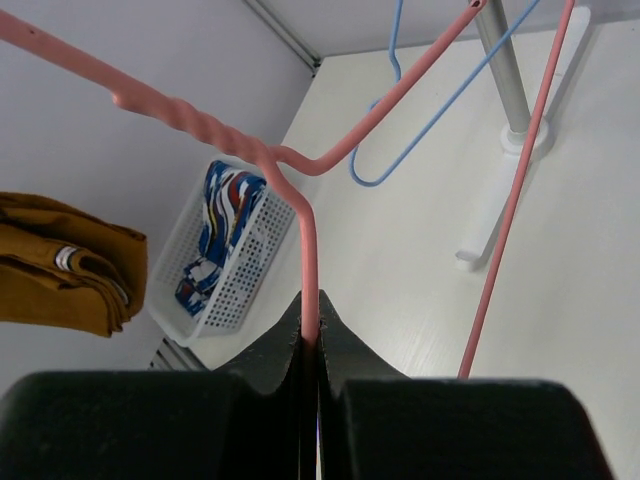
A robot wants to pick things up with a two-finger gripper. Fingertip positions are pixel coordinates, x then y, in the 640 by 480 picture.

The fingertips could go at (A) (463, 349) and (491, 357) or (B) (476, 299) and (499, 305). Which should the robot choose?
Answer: B

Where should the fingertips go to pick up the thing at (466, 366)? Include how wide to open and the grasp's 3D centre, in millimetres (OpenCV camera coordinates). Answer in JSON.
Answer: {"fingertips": [[472, 307], [498, 315]], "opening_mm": 32, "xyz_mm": [191, 78, 451]}

